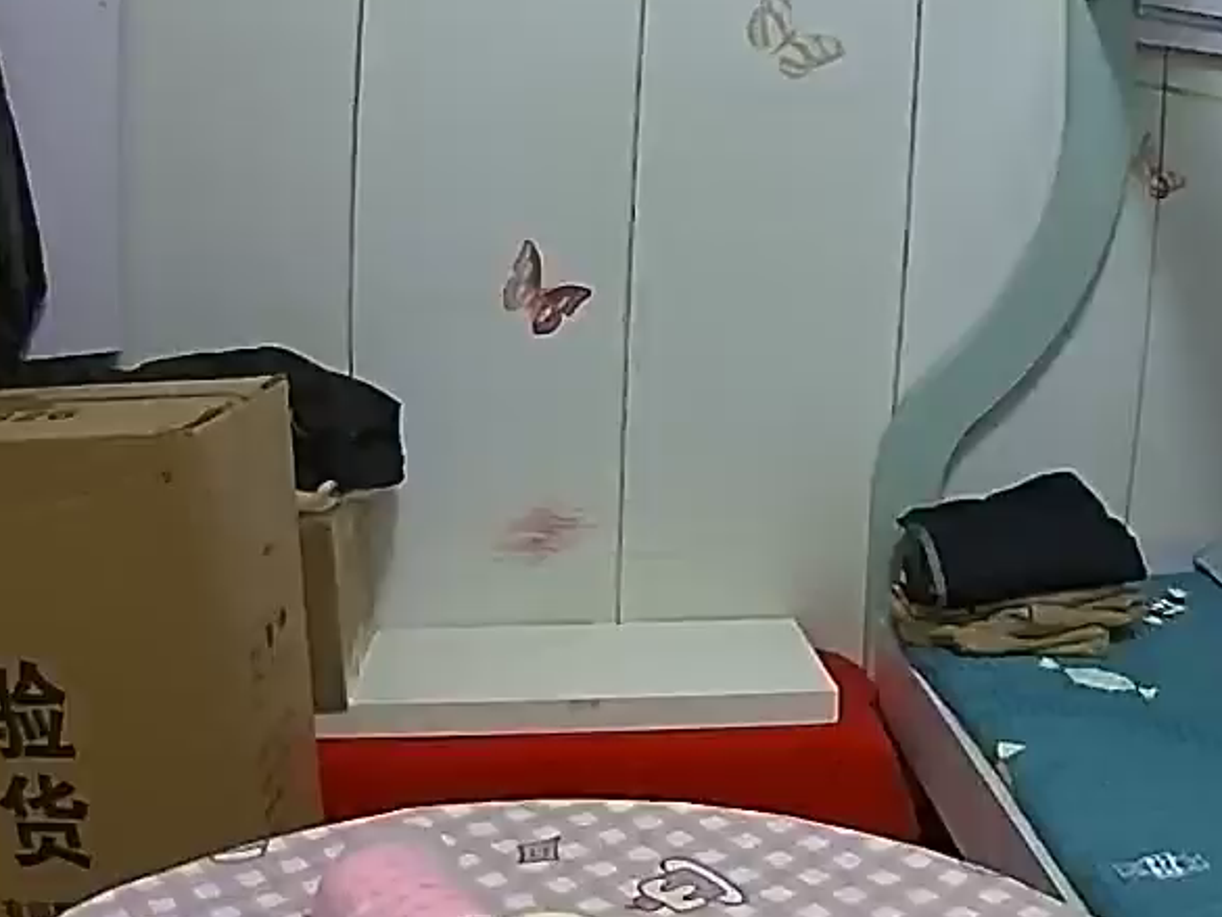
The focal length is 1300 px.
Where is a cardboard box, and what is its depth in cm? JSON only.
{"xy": [335, 525], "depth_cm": 154.6}
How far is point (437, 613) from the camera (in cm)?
188.3
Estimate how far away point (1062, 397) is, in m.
1.910
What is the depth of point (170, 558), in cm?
109.1
